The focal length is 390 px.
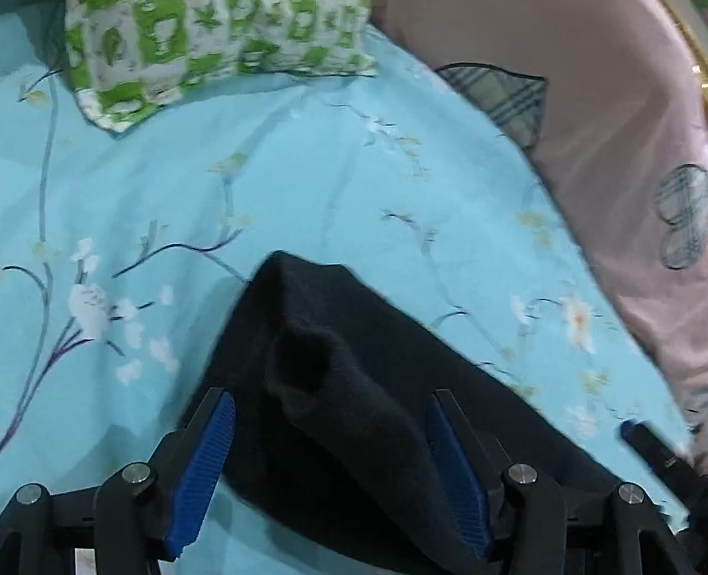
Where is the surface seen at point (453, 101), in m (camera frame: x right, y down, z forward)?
(0.149, -0.272, 0.518)

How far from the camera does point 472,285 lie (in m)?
0.387

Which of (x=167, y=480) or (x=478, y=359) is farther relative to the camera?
(x=478, y=359)

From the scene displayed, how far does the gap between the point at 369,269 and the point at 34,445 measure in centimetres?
25.7

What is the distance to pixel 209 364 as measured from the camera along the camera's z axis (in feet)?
0.634

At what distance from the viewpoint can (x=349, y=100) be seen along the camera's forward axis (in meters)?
0.423

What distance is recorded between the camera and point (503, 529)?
0.208ft

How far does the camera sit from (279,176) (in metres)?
0.293

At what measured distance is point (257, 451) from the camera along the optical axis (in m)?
0.176

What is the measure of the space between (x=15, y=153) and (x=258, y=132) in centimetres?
19.3

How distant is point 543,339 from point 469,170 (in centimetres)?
23.8

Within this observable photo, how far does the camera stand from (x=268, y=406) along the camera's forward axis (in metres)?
0.185

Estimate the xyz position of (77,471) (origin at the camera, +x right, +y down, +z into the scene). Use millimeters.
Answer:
(-121, 82, 128)

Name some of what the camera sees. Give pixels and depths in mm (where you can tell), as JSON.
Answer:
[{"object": "pants", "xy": [356, 413]}, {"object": "pink quilt", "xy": [559, 77], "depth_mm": 474}]

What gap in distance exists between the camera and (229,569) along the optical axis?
146mm

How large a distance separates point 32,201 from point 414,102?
0.463 meters

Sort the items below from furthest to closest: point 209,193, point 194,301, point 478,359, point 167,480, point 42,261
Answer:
point 478,359 > point 209,193 > point 194,301 > point 42,261 > point 167,480

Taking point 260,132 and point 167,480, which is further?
point 260,132
